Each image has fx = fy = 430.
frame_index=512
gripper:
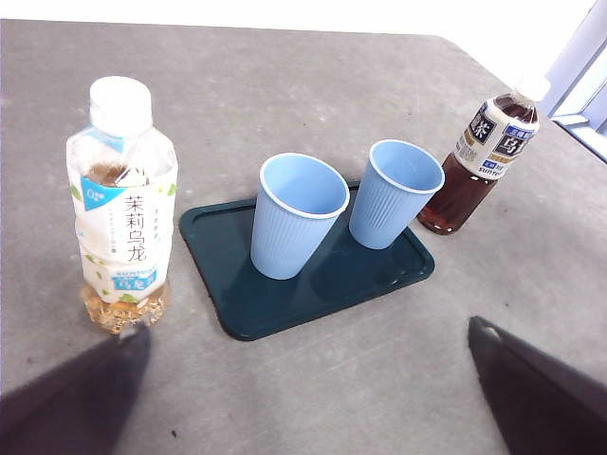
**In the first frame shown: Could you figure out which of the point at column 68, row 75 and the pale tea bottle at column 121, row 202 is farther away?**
The point at column 68, row 75.

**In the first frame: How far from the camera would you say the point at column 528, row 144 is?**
Approx. 838 mm.

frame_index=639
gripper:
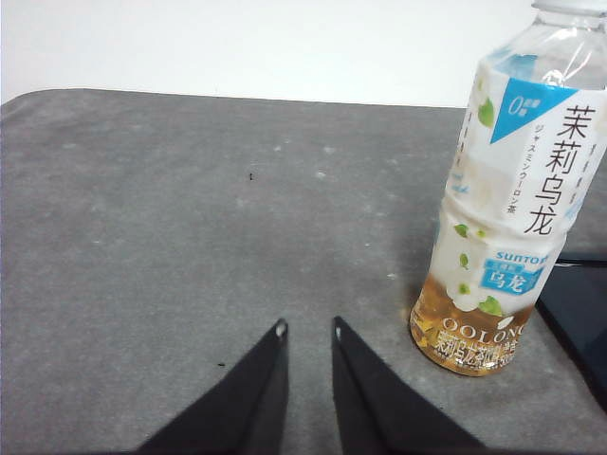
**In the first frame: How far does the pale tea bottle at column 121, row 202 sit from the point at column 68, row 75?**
Approx. 429 mm.

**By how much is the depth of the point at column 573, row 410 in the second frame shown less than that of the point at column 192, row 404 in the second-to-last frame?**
97 mm.

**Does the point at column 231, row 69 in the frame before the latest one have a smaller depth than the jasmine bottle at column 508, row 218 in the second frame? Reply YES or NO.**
NO.

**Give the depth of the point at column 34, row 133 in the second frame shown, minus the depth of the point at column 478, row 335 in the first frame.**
419 mm.

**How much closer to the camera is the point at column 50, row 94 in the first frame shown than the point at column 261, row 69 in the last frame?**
146 mm.

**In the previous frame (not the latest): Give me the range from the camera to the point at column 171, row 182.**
Approx. 271 mm.

